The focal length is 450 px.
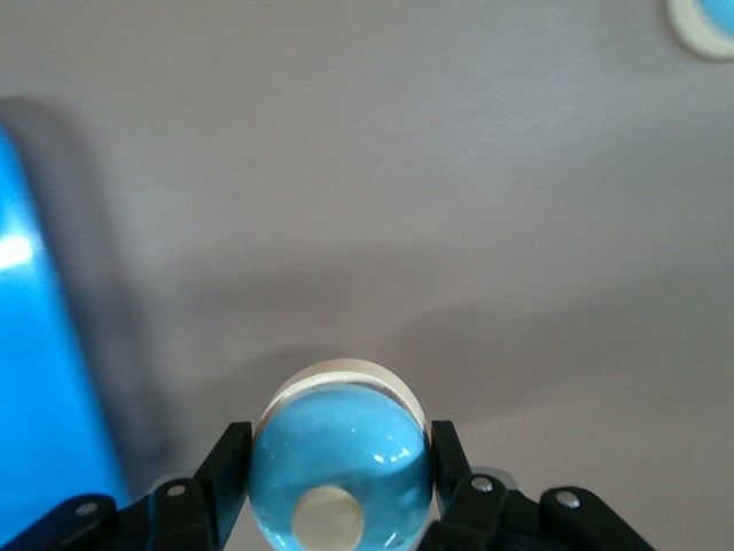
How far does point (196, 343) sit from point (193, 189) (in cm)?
8.1

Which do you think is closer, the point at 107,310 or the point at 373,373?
the point at 373,373

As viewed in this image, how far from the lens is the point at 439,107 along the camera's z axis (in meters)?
0.214

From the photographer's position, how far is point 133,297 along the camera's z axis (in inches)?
9.14

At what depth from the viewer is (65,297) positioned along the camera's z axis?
23.2 cm

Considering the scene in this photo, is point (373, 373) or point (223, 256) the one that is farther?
point (223, 256)

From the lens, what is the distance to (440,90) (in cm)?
21.2

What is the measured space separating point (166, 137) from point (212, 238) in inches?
2.12

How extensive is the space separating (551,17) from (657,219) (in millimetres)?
111

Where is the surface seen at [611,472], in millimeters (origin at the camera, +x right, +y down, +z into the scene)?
(135, 109, 245)

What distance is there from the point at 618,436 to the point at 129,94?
31.1 centimetres

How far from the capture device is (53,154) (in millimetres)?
220

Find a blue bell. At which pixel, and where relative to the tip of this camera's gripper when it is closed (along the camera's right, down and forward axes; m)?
(340,464), offset (0.003, -0.008, -0.041)

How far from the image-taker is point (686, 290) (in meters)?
0.226

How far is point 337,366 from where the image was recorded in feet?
0.495

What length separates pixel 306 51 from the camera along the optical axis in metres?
0.210

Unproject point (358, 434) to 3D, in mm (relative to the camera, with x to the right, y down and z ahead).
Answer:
(-3, 45, 126)

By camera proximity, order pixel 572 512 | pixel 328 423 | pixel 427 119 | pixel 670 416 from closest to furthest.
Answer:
1. pixel 572 512
2. pixel 328 423
3. pixel 427 119
4. pixel 670 416
